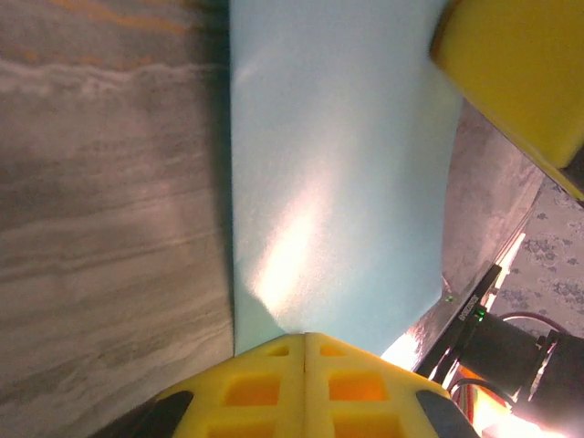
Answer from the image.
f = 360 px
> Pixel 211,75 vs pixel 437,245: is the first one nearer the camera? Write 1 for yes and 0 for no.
1
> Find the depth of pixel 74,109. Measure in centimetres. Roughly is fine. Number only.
4
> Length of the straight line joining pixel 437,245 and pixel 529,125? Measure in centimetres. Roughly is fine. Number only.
10
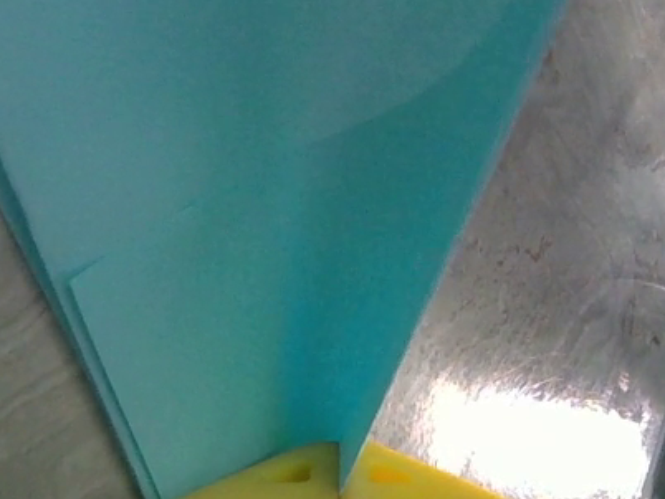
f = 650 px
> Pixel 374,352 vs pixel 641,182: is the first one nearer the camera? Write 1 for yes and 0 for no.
1
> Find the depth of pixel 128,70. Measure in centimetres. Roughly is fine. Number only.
7
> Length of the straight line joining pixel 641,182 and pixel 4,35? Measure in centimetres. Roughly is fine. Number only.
23
